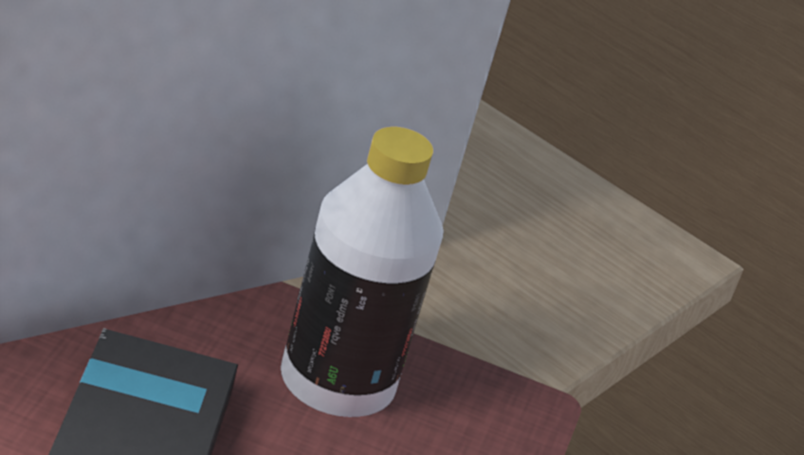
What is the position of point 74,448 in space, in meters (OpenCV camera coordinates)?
(-0.153, 0.103, 0.877)

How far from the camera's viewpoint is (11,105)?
2.833 feet

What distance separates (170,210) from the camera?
96.4cm

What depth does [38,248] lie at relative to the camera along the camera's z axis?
92.9cm

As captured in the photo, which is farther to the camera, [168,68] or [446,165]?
[446,165]

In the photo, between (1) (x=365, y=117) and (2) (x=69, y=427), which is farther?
(1) (x=365, y=117)

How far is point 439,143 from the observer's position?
1.050 m

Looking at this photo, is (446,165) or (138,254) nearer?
(138,254)

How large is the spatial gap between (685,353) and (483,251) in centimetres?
122.3

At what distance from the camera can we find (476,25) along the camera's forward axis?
1007 mm

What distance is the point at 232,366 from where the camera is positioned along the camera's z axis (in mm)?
949

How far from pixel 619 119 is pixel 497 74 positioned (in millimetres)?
188

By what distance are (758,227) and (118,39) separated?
179.3cm

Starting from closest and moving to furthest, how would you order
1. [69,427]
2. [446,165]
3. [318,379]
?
[69,427]
[318,379]
[446,165]

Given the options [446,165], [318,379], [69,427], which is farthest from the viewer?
[446,165]

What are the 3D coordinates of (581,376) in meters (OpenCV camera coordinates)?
(0.099, 0.083, 1.041)

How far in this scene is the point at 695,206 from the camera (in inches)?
100.91

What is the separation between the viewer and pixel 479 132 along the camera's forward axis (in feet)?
4.001

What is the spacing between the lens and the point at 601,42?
287.4 cm

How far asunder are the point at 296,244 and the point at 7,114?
0.717 feet

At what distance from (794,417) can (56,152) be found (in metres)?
1.508

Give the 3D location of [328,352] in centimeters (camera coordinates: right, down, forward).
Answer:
(-3.7, 6.3, 94.7)

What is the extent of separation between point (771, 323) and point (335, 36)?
5.025ft
